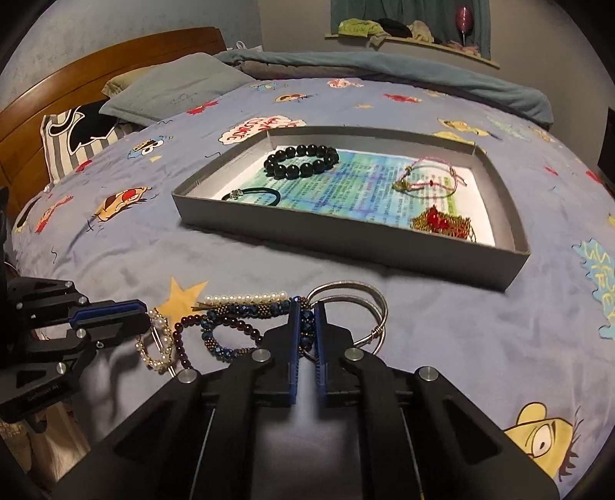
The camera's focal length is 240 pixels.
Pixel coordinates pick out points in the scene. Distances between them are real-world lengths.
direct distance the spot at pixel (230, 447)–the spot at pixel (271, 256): 13.5 centimeters
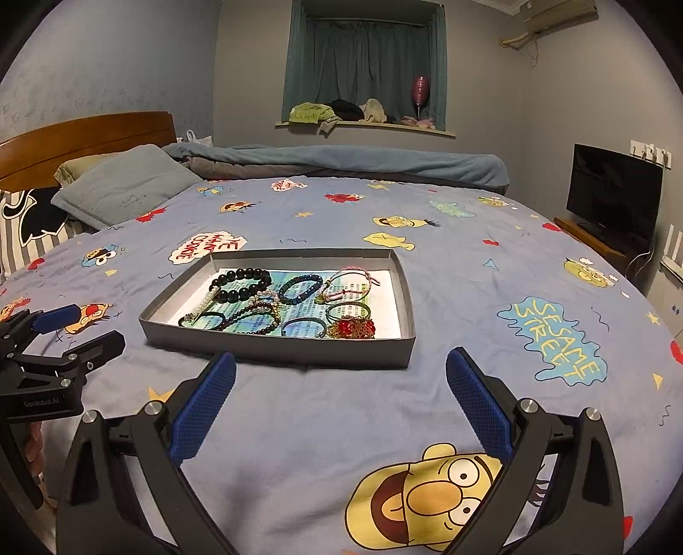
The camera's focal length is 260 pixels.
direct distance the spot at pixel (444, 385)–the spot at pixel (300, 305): 19.2 centimeters
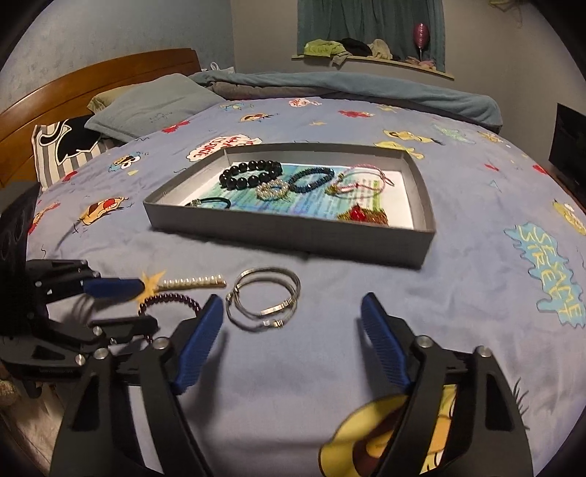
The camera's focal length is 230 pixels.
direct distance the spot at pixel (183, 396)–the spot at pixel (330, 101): 113.7 centimeters
